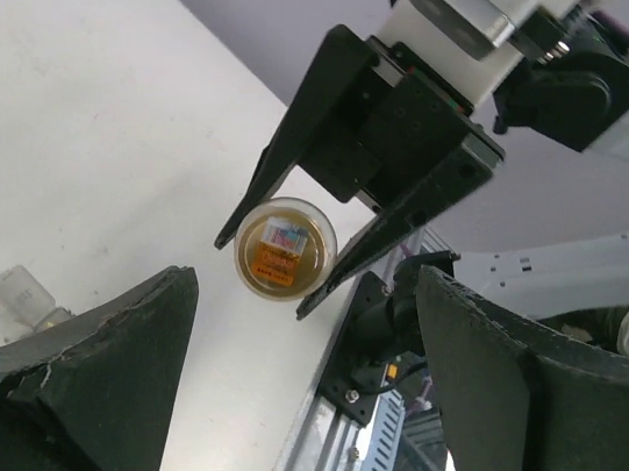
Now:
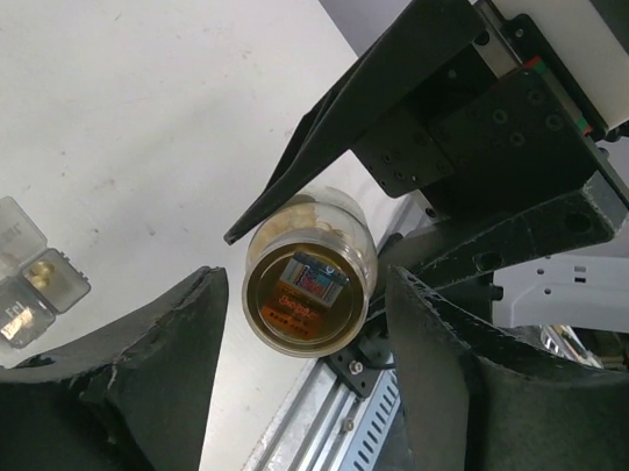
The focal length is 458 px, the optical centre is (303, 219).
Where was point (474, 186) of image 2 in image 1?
[398, 173]
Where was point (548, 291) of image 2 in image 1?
[502, 284]
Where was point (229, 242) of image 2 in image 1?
[219, 246]
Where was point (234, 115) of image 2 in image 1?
[205, 185]
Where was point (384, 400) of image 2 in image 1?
[385, 427]
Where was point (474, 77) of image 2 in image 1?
[378, 92]
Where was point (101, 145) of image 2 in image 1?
[93, 220]
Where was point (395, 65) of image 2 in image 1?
[319, 88]
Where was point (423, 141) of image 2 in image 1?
[354, 147]
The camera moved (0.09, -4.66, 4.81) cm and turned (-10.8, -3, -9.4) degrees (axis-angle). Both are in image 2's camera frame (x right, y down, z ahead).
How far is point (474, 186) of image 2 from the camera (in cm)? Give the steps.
In image 1: (398, 173)
Lens distortion: small
With the camera's turn undone = (398, 173) rotated by (10.8, 3, 9.4) degrees = (441, 101)
Parallax in y = 101 − 186 = -85 px
Pixels from centre = 101 − 219 = -118 px
Depth = (focal length × move down − pixels from centre × move ahead) / parallax = (458 × (-4.66) − (-118) × 4.81) / (-85) = (-2134.28 − (-567.58)) / (-85) = -1566.7 / (-85) = 18.4 cm
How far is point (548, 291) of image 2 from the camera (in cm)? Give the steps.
In image 1: (502, 284)
Lens distortion: small
With the camera's turn undone = (502, 284) rotated by (10.8, 3, 9.4) degrees = (521, 232)
Parallax in y = 232 − 291 = -59 px
Pixels from centre = 232 − 219 = 13 px
Depth = (focal length × move down − pixels from centre × move ahead) / parallax = (458 × (-4.66) − 13 × 4.81) / (-59) = (-2134.28 − 62.53) / (-59) = -2196.81 / (-59) = 37.2 cm
